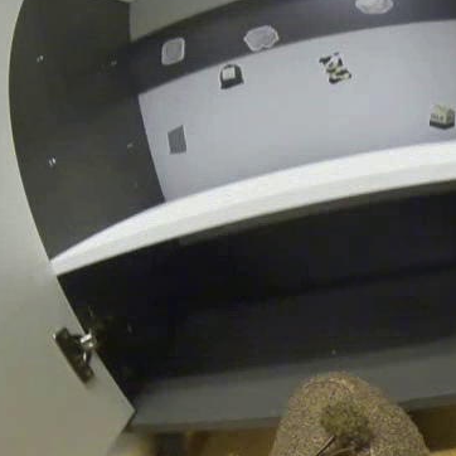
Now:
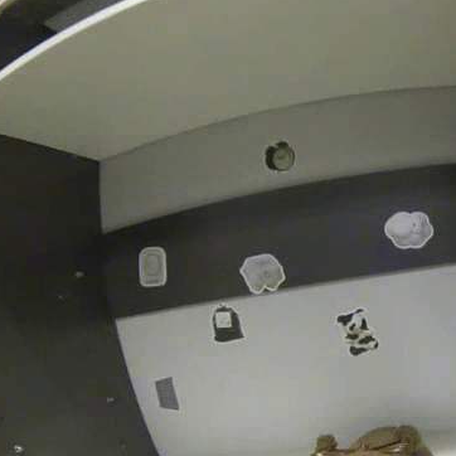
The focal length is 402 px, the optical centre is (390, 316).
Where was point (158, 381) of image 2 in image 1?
[170, 131]
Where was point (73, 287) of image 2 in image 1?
[110, 69]
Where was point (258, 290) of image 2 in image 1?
[258, 48]
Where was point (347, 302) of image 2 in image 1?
[327, 50]
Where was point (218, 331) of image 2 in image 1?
[224, 82]
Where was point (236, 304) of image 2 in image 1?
[239, 61]
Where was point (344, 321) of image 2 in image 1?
[324, 61]
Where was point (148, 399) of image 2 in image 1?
[160, 150]
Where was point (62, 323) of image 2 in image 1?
[101, 89]
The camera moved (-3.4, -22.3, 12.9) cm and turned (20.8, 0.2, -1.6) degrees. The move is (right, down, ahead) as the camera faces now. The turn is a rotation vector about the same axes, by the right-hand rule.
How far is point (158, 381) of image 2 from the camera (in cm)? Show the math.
Match in image 1: (170, 131)
Lens distortion: too large to triangulate
Estimated depth ≈ 44.5 cm
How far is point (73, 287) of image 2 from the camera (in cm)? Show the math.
Match in image 1: (110, 69)
Lens distortion: too large to triangulate
Estimated depth ≈ 35.3 cm
